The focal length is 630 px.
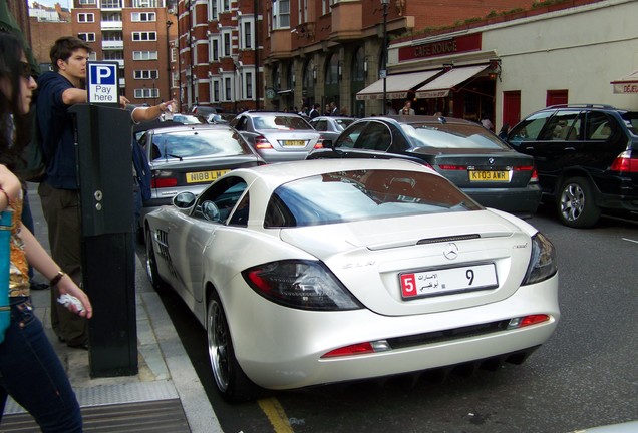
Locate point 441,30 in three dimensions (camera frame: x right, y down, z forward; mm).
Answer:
(4963, -7516, 25547)

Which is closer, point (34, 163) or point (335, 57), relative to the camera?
point (34, 163)

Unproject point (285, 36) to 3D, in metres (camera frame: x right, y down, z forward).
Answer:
(-2.27, -12.19, 42.81)

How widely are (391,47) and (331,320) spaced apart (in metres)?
27.7

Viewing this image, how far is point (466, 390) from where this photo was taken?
383 centimetres

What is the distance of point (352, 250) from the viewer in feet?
10.7

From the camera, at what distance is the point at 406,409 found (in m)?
3.60

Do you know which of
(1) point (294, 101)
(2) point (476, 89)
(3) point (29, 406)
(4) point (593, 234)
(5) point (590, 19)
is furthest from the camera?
(1) point (294, 101)

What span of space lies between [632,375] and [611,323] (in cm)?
111

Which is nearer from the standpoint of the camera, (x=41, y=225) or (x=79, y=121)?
(x=79, y=121)

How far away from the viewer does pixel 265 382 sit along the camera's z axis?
133 inches

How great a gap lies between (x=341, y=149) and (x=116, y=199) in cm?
684

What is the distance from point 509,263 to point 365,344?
3.21ft

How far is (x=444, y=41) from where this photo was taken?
82.4ft

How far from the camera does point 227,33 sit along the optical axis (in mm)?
61812

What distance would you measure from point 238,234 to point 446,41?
23.0 m

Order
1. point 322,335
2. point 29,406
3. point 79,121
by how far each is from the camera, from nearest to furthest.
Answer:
point 29,406
point 322,335
point 79,121

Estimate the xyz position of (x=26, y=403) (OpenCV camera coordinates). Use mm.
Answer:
(-1010, 646, 2186)

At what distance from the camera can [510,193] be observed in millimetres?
8344

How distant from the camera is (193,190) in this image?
26.9ft

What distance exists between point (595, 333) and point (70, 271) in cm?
390

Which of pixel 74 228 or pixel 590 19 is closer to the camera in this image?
pixel 74 228

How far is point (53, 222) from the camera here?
4312 mm
